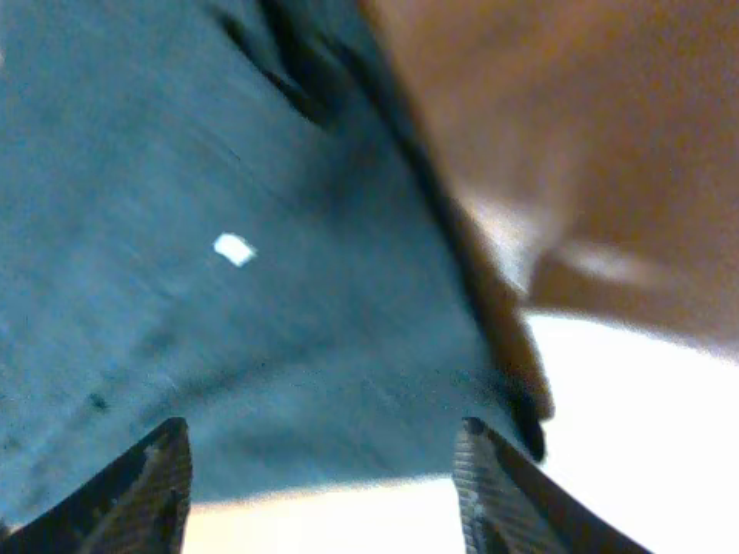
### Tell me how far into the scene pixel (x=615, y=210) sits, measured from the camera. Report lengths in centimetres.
10.3cm

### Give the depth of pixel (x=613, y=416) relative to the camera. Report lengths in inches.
4.6in

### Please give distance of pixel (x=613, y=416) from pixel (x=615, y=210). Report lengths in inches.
1.8in

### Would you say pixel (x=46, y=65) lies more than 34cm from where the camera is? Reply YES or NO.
NO

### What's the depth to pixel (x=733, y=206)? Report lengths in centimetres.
9.5cm

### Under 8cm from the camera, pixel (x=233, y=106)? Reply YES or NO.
NO

